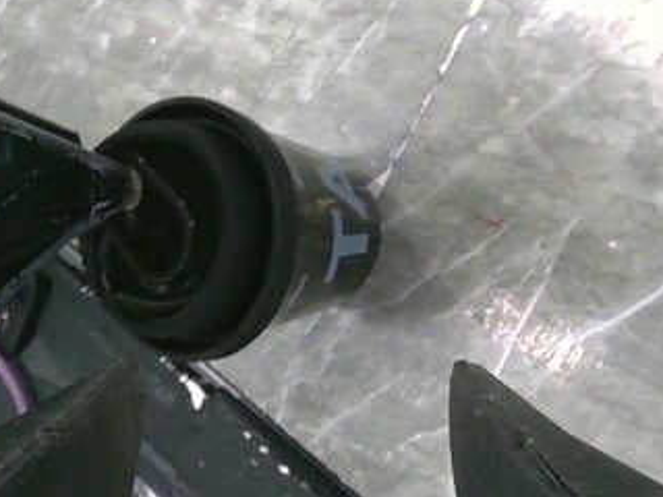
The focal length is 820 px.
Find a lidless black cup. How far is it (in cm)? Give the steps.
Location: (251, 232)
Edge pixels: (163, 351), (271, 136)
Size in pixels = √((271 - 163)² + (351 - 136)²) = 241 px
True size ≈ 7.9 cm
Distance from the camera = focal length × true size / size in pixels = 820 × 7.9 / 241 = 26.9 cm
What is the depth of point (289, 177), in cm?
25.7
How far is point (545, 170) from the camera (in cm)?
30.4
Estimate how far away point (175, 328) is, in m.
0.260
